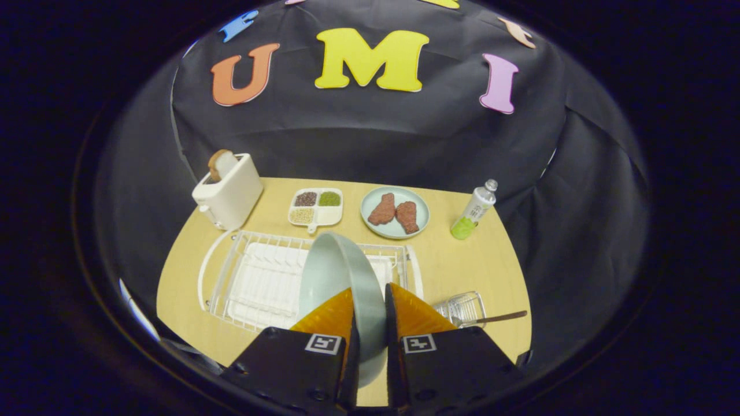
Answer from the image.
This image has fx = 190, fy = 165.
How far apart are point [277, 175] and the tabletop at pixel [462, 260] in real space, point to point? Round it.
Answer: Just about 32 in.
Give an estimate of the distance between point [490, 239] and point [355, 279]. Round it.
Answer: My estimate is 22 in.
What distance is the tabletop at pixel [462, 260] from the camera at? Round it.
Answer: Approximately 18 in.
Point [277, 175] is how far from the camera? Round it.
Answer: It's about 29 in away.
Along the viewing direction, how far away is point [250, 253]? Round it.
Answer: It's about 15 in away.
quick q: point [490, 239] under 9.3 in from the cam? (Y/N)
Answer: N.
Estimate the distance from the camera to point [355, 279]. Round it.
Answer: 5 in, roughly.
How far off is point [300, 144] from whoever took this picture? Round it.
Answer: The depth is 25 in.
